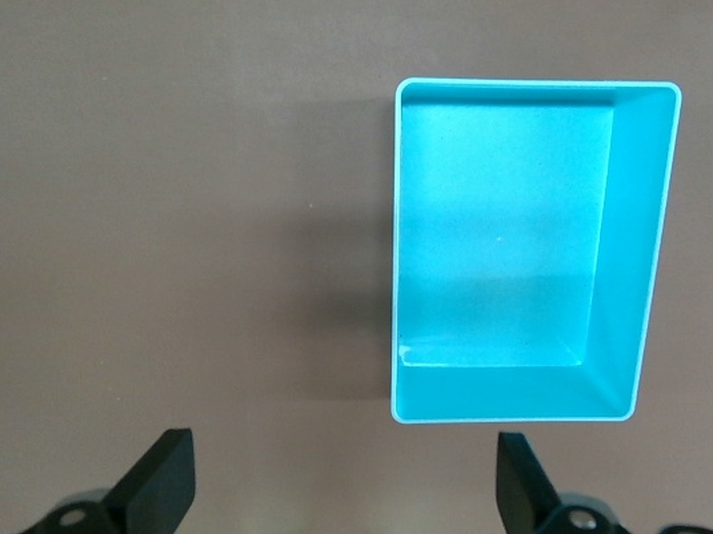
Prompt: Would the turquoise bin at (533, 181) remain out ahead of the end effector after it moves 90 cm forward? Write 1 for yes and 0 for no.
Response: 0

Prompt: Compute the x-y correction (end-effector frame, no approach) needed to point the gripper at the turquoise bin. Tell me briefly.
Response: 17.3 cm right and 9.5 cm up, then it's aligned.

